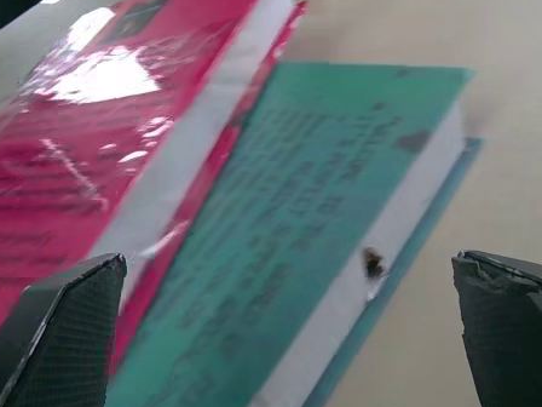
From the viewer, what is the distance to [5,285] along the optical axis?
0.531 feet

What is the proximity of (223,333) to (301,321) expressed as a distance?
0.076 feet

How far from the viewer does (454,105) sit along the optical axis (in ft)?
0.543

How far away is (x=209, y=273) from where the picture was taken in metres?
0.152

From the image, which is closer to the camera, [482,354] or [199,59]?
[482,354]

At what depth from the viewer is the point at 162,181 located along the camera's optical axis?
17.7 centimetres

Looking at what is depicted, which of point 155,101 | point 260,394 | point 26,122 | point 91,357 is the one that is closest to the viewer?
point 91,357

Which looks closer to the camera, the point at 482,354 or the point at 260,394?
the point at 482,354

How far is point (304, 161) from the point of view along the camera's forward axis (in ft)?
0.566

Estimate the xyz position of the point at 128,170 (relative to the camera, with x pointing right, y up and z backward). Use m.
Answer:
(-0.053, 0.012, -0.177)

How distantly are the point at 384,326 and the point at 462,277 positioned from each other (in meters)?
0.058

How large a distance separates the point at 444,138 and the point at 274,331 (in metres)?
0.089

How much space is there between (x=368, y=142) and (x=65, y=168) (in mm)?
125

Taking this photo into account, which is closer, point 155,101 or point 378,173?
point 378,173

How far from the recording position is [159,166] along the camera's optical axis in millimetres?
178

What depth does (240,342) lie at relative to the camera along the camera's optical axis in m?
0.129

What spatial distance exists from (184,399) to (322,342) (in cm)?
4.1

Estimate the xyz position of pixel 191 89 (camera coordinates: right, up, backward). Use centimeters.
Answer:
(-3.3, 4.8, -20.0)

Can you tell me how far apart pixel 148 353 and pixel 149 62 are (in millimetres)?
158

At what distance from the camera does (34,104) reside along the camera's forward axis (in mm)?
280

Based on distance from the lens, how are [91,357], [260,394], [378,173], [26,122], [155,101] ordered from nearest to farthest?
[91,357] → [260,394] → [378,173] → [155,101] → [26,122]

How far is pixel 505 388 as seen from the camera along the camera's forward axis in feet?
0.262

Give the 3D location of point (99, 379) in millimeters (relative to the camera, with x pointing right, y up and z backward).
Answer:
(-31, -32, -84)
